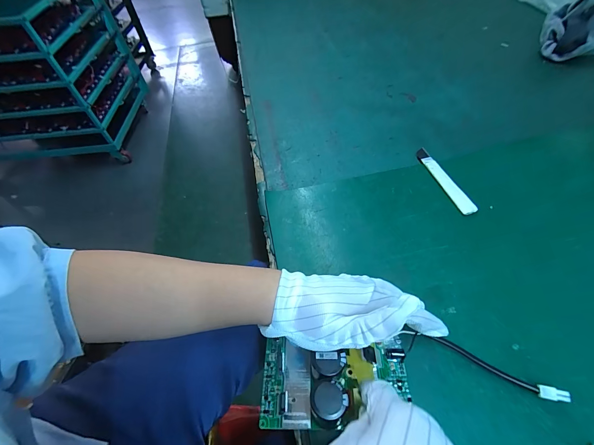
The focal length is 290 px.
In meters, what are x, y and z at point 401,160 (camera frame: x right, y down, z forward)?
(0.170, -0.102, 0.470)

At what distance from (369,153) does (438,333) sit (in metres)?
0.315

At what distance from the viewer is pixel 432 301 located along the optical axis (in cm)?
32.8

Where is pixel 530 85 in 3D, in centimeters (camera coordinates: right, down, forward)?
(48.6, -28.5, 59.9)

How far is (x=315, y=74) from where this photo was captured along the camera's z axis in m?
0.660

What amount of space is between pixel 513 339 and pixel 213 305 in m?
0.305

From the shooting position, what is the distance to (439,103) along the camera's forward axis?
558mm

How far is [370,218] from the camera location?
404 millimetres

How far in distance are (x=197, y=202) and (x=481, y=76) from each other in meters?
1.333

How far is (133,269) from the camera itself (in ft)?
0.840

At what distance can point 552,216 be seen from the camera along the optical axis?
0.394 m

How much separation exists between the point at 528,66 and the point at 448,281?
2.042 feet

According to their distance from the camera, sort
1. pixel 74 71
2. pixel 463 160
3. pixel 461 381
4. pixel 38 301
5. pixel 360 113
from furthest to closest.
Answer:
pixel 74 71, pixel 360 113, pixel 463 160, pixel 461 381, pixel 38 301

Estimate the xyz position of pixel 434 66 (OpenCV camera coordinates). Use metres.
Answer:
(0.311, -0.355, 0.652)

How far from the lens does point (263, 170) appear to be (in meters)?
0.481

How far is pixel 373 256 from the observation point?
36.7 centimetres

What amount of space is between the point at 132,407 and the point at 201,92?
218.1cm

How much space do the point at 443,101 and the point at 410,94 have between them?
0.067 meters

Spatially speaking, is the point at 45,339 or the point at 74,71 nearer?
the point at 45,339

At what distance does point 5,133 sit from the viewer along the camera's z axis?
4.819 ft

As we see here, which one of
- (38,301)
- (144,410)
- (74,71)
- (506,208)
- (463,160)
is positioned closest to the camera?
(38,301)

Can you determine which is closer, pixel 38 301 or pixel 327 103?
pixel 38 301

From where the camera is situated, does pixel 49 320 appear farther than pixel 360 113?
No
